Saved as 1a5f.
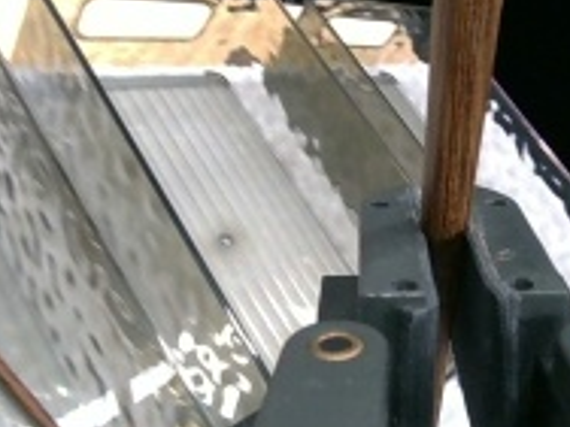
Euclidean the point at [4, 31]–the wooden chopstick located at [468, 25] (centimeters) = 36.4
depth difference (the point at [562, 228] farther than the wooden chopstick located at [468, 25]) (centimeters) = 41.2
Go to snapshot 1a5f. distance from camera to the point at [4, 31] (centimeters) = 38.3
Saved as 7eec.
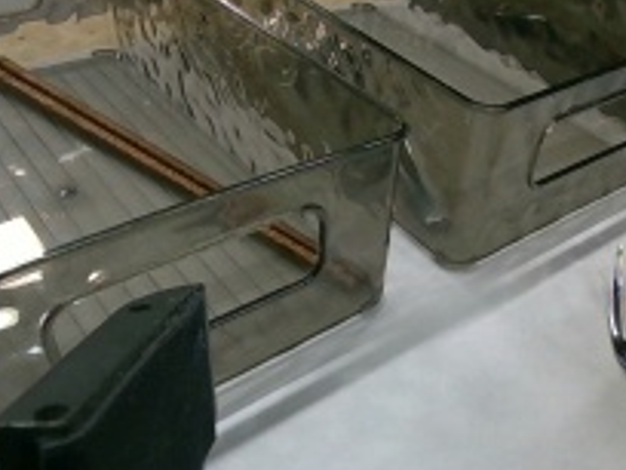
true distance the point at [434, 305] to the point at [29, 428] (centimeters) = 20.7
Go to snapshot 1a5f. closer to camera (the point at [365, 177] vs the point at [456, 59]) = point at [456, 59]
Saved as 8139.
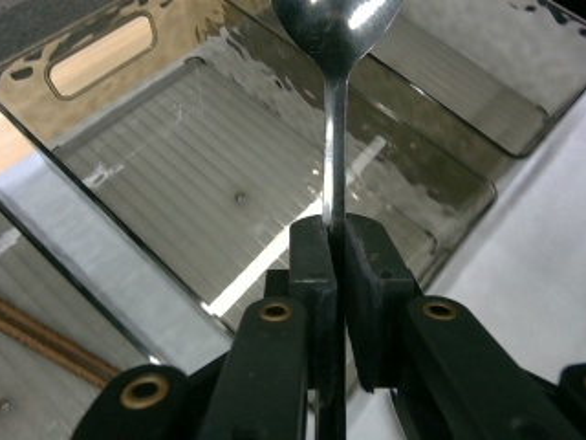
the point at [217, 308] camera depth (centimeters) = 25.2
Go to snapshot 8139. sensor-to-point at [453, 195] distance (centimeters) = 24.1
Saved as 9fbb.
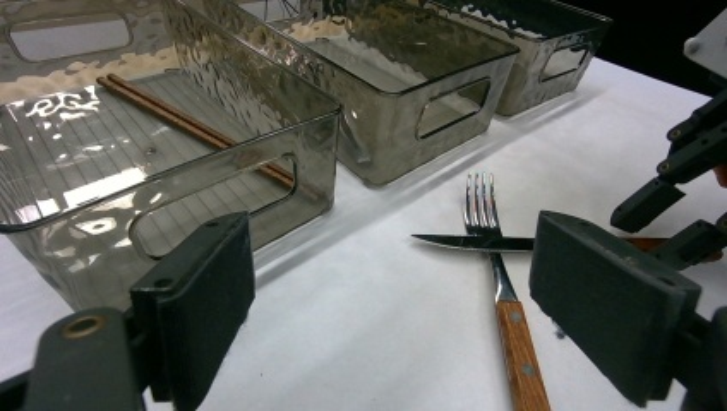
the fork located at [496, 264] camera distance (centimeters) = 22.3
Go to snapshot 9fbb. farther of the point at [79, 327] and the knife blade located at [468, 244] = knife blade located at [468, 244]
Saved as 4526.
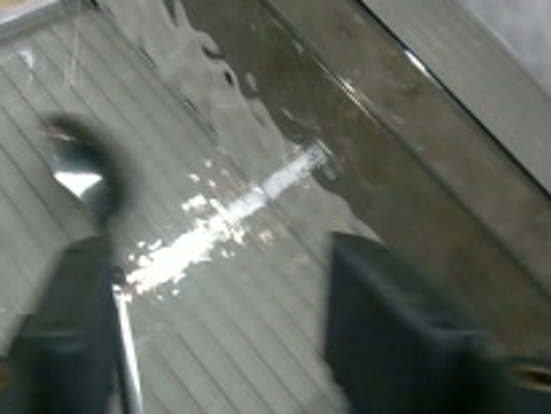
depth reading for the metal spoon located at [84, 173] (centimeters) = 22.9
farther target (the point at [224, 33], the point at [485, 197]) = point at [224, 33]
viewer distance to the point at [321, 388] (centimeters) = 22.3
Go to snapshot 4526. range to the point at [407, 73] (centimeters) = 20.6
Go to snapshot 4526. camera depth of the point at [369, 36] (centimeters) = 21.0
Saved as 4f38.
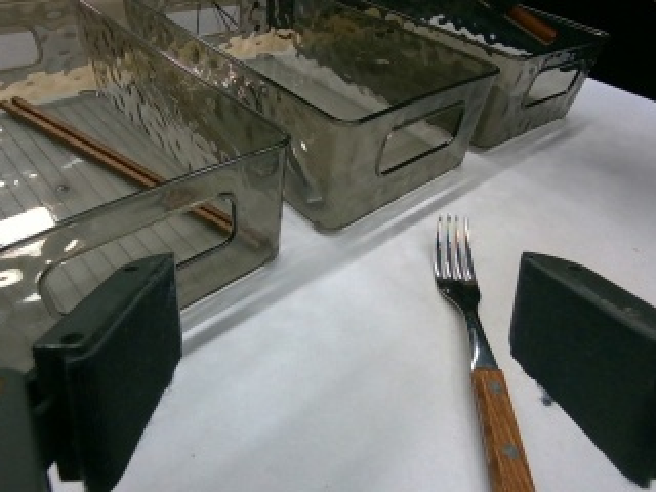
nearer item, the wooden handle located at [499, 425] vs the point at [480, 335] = wooden handle located at [499, 425]
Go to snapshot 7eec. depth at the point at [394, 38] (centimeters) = 45.6
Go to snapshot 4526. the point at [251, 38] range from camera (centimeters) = 22.2
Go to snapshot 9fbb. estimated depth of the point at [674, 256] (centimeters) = 21.3
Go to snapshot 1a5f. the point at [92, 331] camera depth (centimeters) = 26.7
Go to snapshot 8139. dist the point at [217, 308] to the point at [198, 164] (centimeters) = 11.0
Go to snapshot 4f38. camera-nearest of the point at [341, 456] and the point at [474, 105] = point at [341, 456]
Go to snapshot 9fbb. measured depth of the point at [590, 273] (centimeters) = 7.6
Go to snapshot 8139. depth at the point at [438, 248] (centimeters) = 26.5
